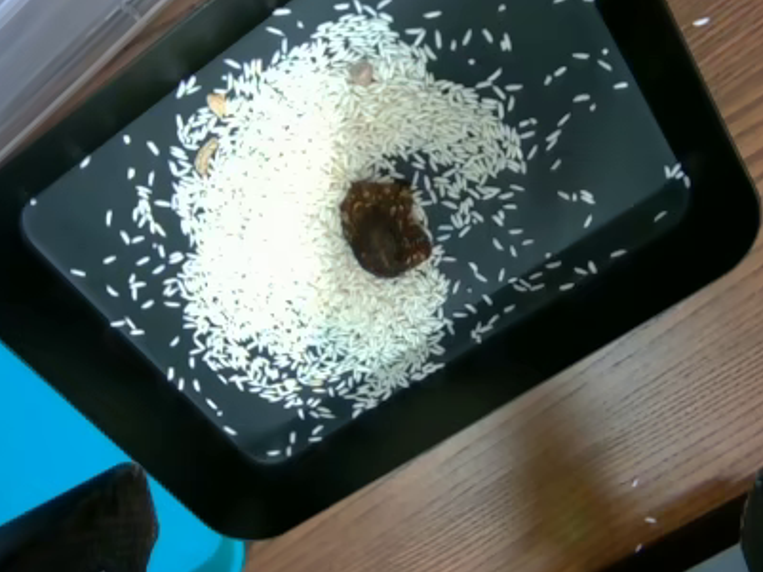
| the black tray at 254,495 lateral offset | 10 cm to the left. |
| fingertip plane to the black tray at 254,495 | 16 cm. |
